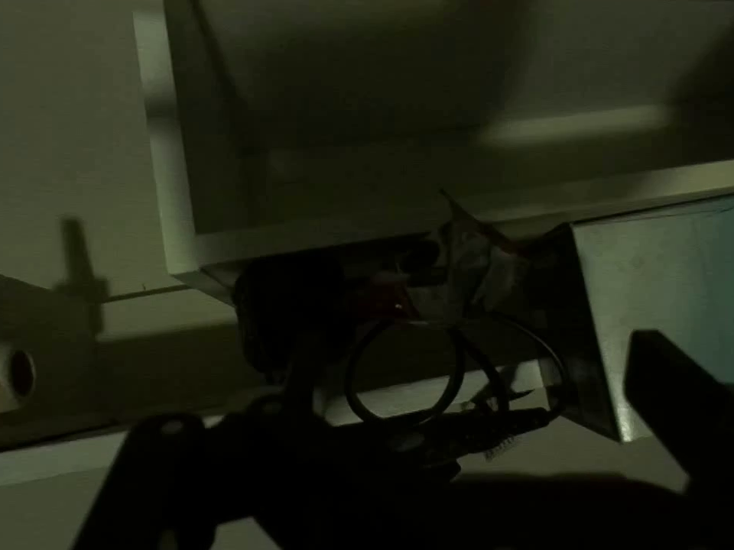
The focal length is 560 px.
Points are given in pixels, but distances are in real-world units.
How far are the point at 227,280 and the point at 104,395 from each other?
378 millimetres

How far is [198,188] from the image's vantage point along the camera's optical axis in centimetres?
26.0

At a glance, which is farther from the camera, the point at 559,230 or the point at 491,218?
the point at 559,230

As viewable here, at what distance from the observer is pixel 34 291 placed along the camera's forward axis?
46.3 cm

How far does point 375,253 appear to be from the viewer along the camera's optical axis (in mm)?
245

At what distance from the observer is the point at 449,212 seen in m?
0.23

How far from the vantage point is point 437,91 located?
21.56 inches

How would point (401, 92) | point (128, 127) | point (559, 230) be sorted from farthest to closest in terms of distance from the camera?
point (128, 127) → point (401, 92) → point (559, 230)

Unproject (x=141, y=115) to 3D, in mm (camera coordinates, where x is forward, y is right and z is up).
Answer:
(633, -253, 179)

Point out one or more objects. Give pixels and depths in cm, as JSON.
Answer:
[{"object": "pale blue box", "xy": [713, 283], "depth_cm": 26.4}, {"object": "bracket", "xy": [49, 344], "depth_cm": 46.9}, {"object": "reddish clutter", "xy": [382, 299], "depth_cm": 23.4}, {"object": "shelf", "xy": [42, 462], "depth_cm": 33.2}]

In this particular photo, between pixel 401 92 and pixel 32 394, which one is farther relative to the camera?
pixel 401 92

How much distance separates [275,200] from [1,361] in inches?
12.68

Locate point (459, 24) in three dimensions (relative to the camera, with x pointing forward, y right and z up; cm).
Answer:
(43.0, 7.1, 19.3)

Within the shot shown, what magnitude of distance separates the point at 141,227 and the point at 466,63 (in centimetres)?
38.0

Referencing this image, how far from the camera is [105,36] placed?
634mm

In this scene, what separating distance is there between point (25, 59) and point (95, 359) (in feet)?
1.12

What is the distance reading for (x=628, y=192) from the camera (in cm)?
25.3

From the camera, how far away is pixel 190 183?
0.24 meters
